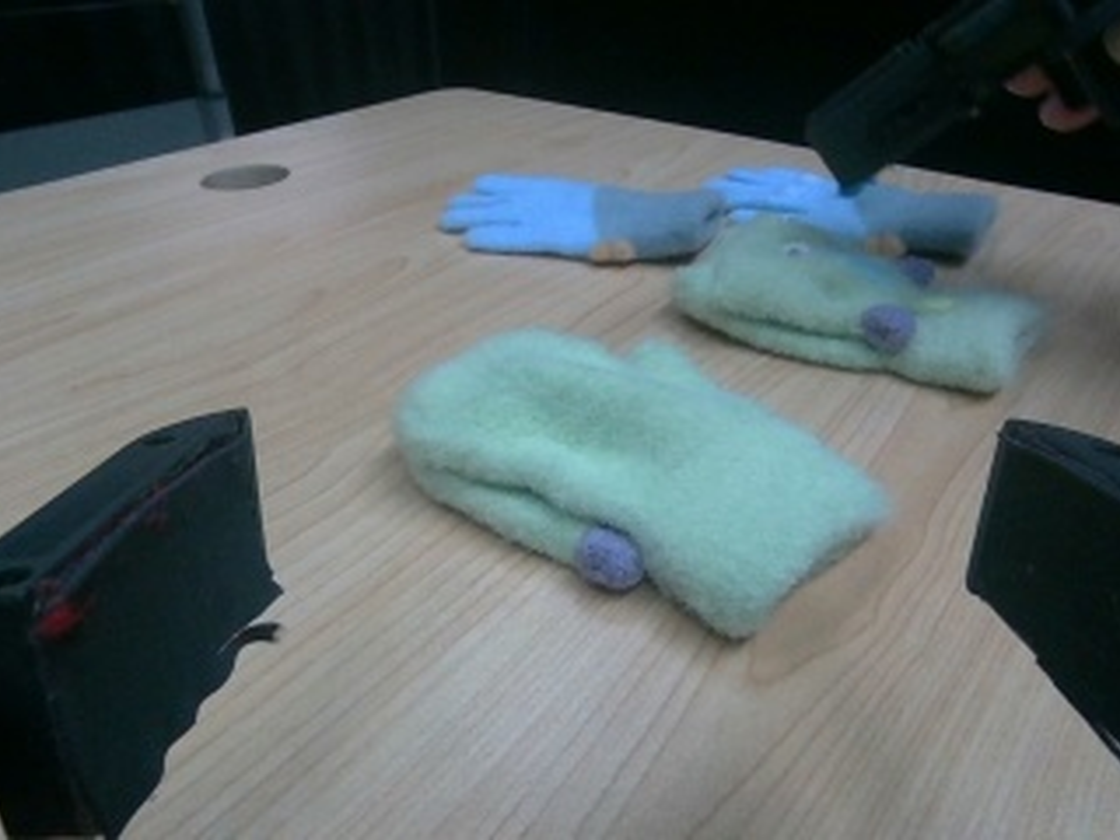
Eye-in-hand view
Q1. What would the coordinates of the green mitten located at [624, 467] be in the camera's reference frame (x right, y down, z forward), in inches?
A1. (0.7, 0.4, 7.1)

